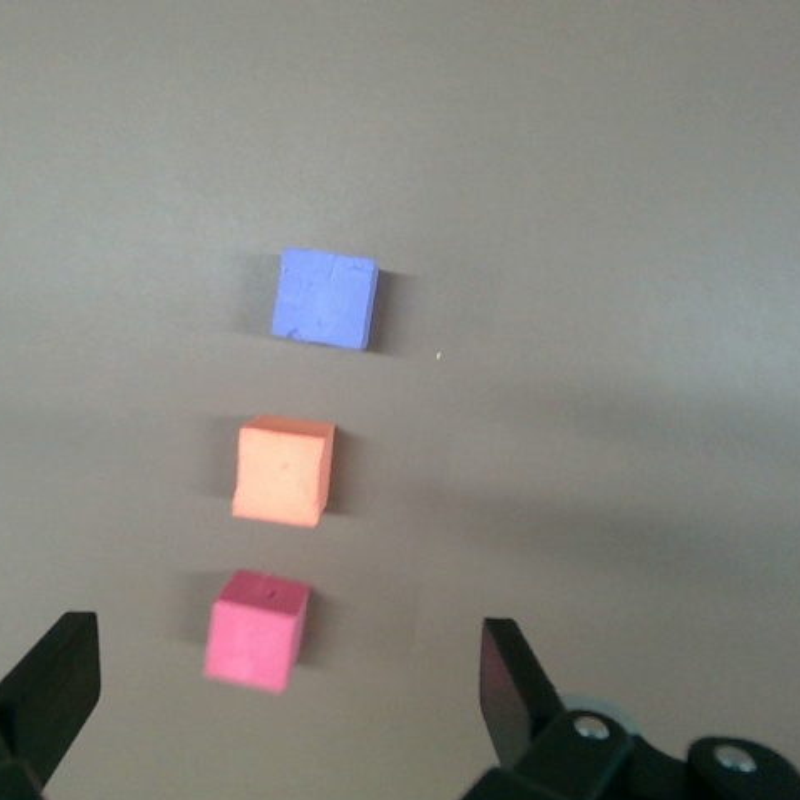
Query: left or right of the jaws: the pinkish-red cube located at [256, 631]
Result: left
Query: does the orange block located at [287, 471] fall within 69 cm of gripper tips
Yes or no?
Result: yes
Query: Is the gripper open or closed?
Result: The gripper is open, with its fingers apart.
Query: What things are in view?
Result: Three coloured cubes and black gripper fingers.
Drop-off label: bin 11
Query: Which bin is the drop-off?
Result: The drop-off is bin 11.
Query: How far to the side of the end effector does the purple-blue cube located at [328, 300] lie, in cm?
Result: 0.8 cm right
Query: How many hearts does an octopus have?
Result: An octopus has three hearts.
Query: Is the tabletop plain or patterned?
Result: The tabletop is plain, with no printed pattern.
